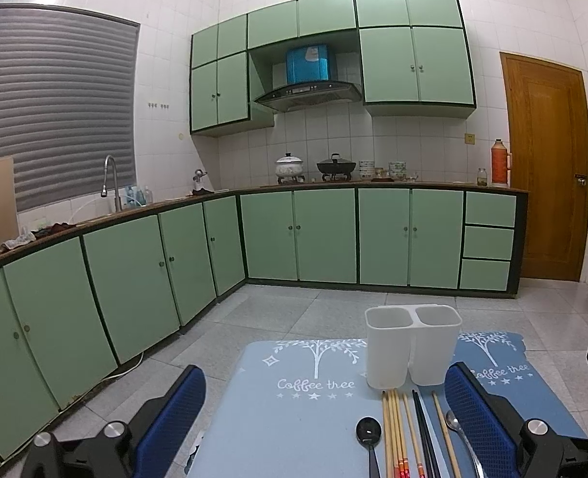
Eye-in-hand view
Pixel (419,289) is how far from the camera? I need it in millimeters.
Pixel (419,289) lies at roughly 1935 millimeters from the camera.
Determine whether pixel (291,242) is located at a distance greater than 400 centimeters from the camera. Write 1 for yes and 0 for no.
0
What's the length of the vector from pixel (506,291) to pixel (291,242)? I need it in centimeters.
The distance of pixel (506,291) from pixel (291,242) is about 162.9 centimeters.
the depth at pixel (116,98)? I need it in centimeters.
Measured from the camera, pixel (116,98) is 171.9 centimeters away.
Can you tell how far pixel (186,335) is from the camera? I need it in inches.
Pixel (186,335) sits 65.5 inches from the camera.
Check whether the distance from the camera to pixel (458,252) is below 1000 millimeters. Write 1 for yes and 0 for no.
0
